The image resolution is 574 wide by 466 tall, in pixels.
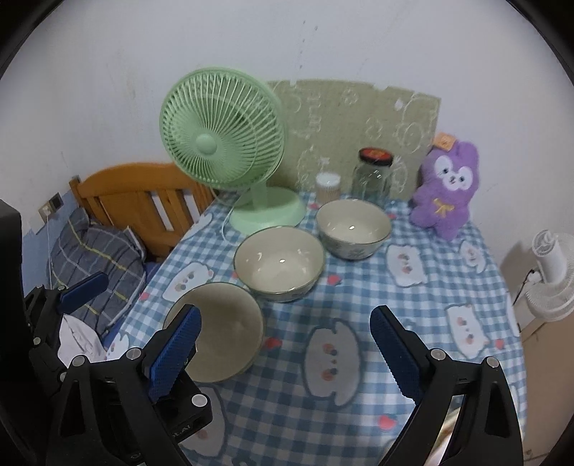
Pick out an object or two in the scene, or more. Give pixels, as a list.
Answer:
- white fan (552,272)

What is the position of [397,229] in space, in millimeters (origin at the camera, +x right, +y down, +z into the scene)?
(237, -35, 423)

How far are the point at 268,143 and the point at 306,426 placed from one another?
0.366 meters

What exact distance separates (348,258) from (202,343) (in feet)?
0.826

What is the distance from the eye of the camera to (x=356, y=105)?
1.234ft

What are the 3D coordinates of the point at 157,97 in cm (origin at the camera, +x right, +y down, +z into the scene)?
(-34.9, -40.9, 42.6)

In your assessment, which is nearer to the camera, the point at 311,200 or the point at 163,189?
the point at 311,200

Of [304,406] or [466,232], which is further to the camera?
[466,232]

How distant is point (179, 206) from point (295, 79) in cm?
51.5

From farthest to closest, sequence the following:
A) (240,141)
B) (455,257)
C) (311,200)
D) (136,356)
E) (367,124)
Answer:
(311,200), (367,124), (455,257), (240,141), (136,356)

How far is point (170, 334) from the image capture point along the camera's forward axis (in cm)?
8.5

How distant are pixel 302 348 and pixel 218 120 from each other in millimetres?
321

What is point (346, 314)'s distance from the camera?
0.299 m

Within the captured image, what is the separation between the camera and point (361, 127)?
0.407m

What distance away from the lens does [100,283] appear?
0.138 m

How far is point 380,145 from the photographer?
0.423 meters

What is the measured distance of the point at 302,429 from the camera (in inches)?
7.42

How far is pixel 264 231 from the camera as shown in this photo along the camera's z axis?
1.124 ft
